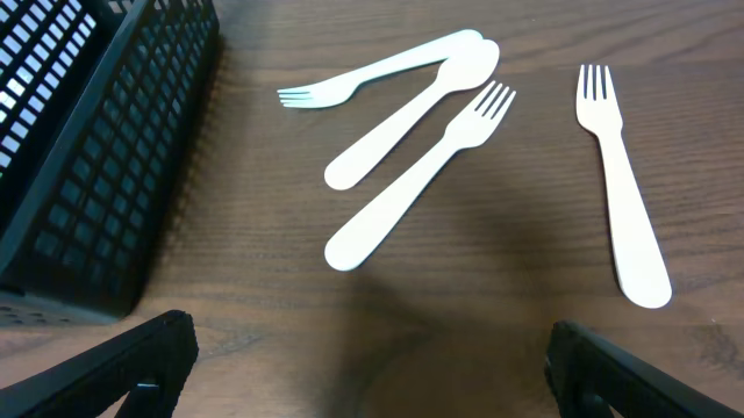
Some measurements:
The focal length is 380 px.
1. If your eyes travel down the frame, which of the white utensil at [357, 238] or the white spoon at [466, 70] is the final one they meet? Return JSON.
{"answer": "the white utensil"}
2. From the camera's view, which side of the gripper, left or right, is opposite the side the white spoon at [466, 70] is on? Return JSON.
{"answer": "left"}
